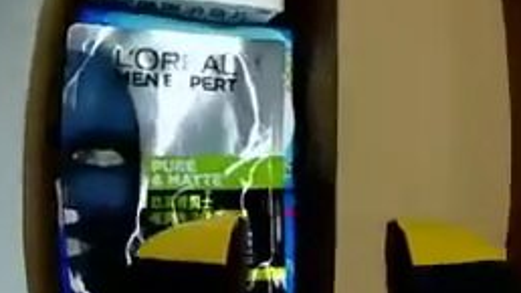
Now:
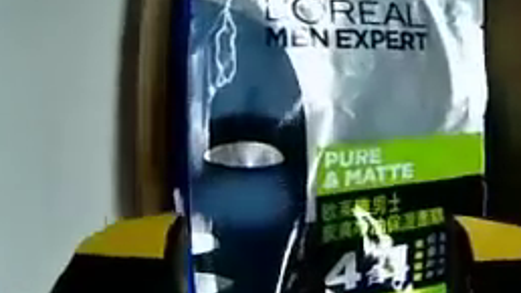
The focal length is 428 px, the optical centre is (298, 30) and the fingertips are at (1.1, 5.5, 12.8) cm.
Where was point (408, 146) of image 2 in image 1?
[216, 161]
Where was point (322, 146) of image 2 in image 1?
[151, 156]
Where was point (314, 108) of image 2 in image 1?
[146, 129]
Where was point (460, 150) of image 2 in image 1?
[258, 168]
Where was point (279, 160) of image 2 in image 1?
[122, 163]
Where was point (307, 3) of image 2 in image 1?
[146, 54]
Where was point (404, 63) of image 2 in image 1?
[215, 100]
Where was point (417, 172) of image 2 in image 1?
[223, 181]
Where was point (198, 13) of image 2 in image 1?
[71, 59]
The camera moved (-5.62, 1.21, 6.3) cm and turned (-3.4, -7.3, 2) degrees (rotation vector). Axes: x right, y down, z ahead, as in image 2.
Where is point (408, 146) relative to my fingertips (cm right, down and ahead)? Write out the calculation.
Match in image 1: (216, 161)
Lens distortion: too large to triangulate
Depth by eye ≈ 16.6 cm
Right of the camera ≈ 4.5 cm
Down from the camera ≈ 4.7 cm
From the fingertips = (right, down, depth) - fingertips = (4.5, 4.7, 16.6) - (1.1, 5.5, 12.8) = (3.4, -0.8, 3.8) cm
Between the fingers? no
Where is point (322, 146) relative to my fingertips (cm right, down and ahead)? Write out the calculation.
Match in image 1: (151, 156)
Lens distortion: too large to triangulate
Depth by eye ≈ 15.8 cm
Right of the camera = (x - centre x) * depth / focal length = (322 - 298) * 15.8 / 428 = 0.9 cm
Down from the camera = (y - centre y) * depth / focal length = (146 - 30) * 15.8 / 428 = 4.3 cm
From the fingertips = (right, down, depth) - fingertips = (0.9, 4.3, 15.8) - (1.1, 5.5, 12.8) = (-0.2, -1.2, 3.0) cm
Between the fingers? no
